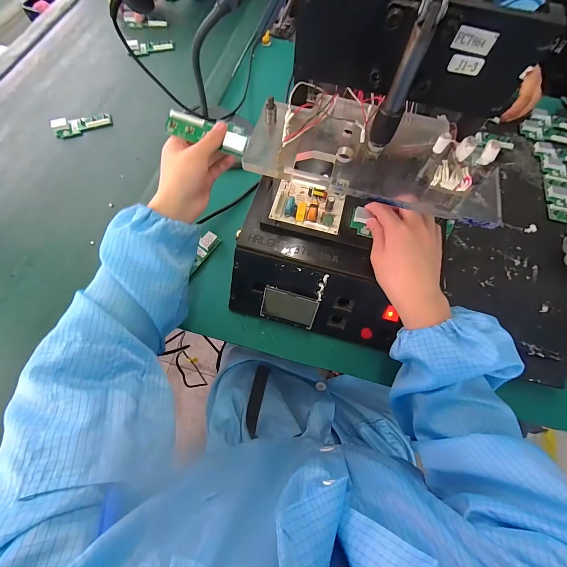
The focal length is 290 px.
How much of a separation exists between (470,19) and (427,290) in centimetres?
22.2

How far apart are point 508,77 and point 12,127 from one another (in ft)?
2.498

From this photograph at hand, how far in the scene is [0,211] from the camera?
467 millimetres

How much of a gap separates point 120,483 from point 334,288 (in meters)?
0.277

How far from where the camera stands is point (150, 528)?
196 millimetres

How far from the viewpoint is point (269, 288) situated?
37.0 cm

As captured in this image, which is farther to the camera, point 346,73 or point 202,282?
point 202,282

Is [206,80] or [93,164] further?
[206,80]

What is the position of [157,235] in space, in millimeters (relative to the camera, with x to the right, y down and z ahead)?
(-128, -48, 292)

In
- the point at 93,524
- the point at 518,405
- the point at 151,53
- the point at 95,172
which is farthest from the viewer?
the point at 151,53

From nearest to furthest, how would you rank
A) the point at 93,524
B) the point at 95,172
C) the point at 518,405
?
1. the point at 93,524
2. the point at 518,405
3. the point at 95,172

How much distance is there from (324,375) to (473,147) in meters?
0.462

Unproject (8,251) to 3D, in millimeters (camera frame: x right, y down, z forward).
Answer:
(-411, -48, 432)

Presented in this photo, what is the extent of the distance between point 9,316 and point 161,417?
0.990 ft

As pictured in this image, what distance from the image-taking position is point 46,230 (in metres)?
0.451

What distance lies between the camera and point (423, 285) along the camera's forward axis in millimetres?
299

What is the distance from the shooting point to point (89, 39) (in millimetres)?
636

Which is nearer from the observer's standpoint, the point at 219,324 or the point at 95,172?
the point at 219,324

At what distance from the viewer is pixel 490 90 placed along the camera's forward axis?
25.9 cm

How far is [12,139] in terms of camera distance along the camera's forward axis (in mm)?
528

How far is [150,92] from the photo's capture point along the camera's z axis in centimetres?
57.7

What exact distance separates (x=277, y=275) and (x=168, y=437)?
0.209m

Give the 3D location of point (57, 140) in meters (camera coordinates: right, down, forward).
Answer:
(-0.411, -0.260, 0.525)
